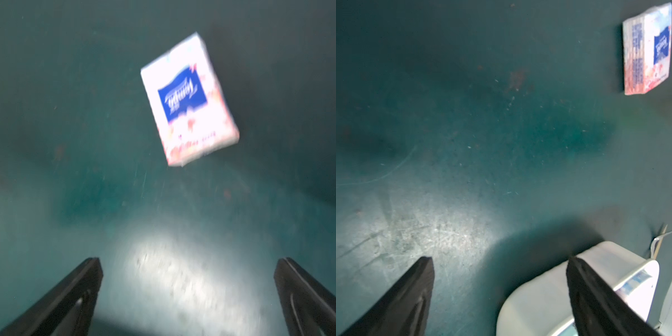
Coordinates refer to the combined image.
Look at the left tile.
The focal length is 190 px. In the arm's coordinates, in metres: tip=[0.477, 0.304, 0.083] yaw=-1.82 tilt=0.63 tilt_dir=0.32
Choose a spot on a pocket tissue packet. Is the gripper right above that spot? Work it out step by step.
Pocket tissue packet: pixel (188, 99)
Where the gripper would land: (216, 235)
Offset right in the image: about -0.012 m
Offset up in the image: about 0.097 m
Image right, in the arm's axes = (cos(yaw), sin(yaw)) = (cos(-1.82), sin(-1.82)) = (-0.247, -0.969)
Image up, in the arm's axes = (-sin(yaw), cos(yaw)) = (0.969, -0.247)
Move = offset right * image right + offset up * image up = -0.012 * (-0.247, -0.969) + 0.097 * (0.969, -0.247) = (0.097, -0.012) m
Target = tip + move = (0.477, 0.304) + (0.097, -0.012) = (0.574, 0.292) m
Length of the move = sqrt(0.097^2 + (-0.012)^2) = 0.098 m
Lined up (within 0.02 m)? 0.098 >= 0.02, so no
